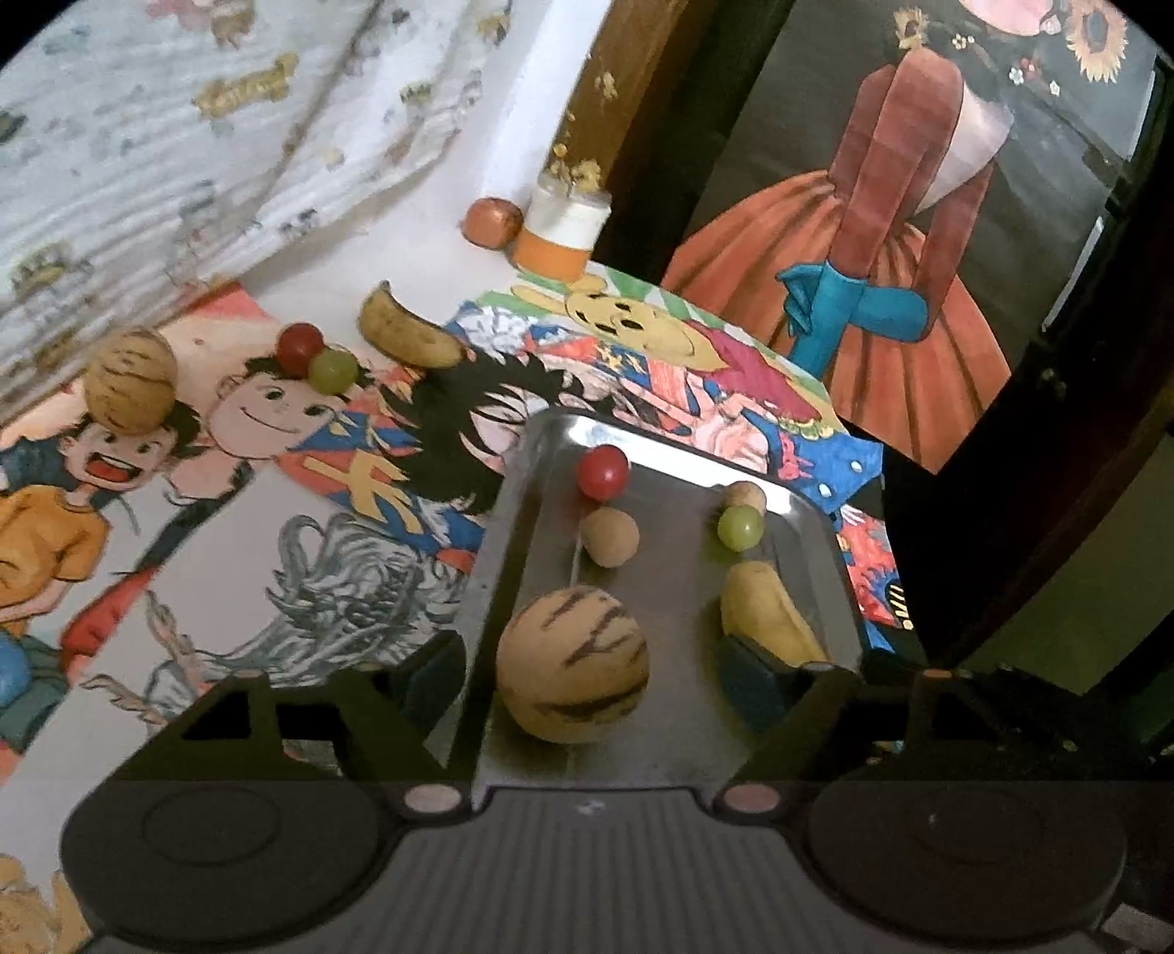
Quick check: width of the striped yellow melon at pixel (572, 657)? 4.8 cm
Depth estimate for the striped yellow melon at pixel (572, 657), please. 15.4 cm
